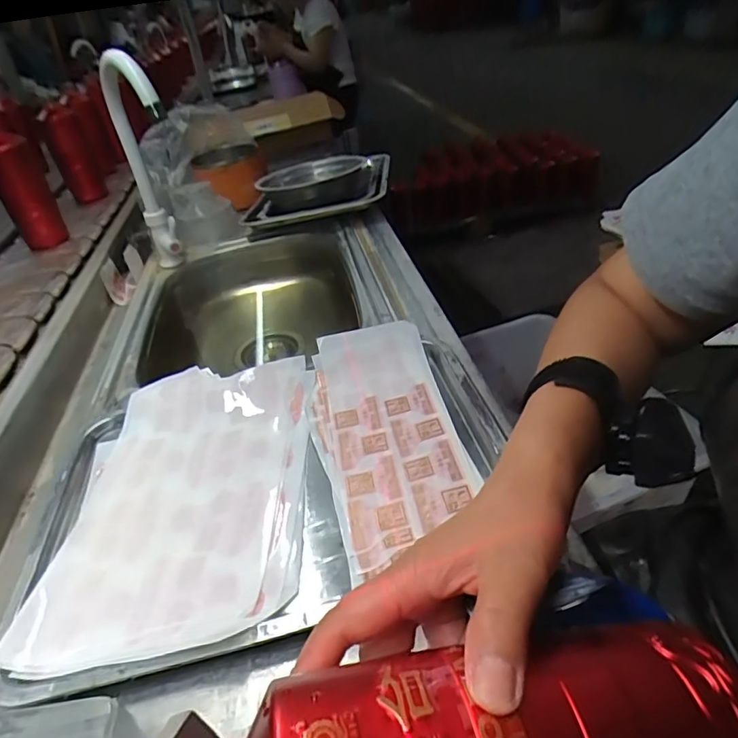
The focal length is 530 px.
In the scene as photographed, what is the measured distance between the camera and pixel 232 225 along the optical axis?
3.191ft

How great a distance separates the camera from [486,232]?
7.710 feet

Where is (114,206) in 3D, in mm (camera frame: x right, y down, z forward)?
(-516, -330, 1073)

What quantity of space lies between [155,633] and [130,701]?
0.04 meters

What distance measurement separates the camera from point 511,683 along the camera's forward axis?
17.9 cm

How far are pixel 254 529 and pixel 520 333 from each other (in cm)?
106.9

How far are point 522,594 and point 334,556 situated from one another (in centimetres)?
20.9

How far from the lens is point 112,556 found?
16.19 inches

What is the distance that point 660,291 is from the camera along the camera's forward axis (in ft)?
1.08

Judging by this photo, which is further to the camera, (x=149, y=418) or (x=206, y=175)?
(x=206, y=175)

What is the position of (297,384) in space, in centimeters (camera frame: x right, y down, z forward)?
(-7.4, 1.6, 54.4)

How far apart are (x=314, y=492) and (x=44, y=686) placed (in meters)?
0.21

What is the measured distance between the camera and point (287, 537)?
0.40 m

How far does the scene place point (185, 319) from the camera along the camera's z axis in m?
0.92

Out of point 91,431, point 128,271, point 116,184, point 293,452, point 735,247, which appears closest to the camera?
point 735,247

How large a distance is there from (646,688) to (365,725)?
0.11 metres

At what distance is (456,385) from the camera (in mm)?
490

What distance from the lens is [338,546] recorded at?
1.281ft

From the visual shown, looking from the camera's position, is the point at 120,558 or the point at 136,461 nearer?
the point at 120,558

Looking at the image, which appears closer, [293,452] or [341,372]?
[293,452]

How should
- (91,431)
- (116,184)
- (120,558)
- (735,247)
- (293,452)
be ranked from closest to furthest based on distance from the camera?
(735,247)
(120,558)
(293,452)
(91,431)
(116,184)

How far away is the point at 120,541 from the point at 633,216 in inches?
17.35

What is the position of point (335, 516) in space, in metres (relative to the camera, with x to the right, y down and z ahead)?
(-0.026, 0.116, 0.415)
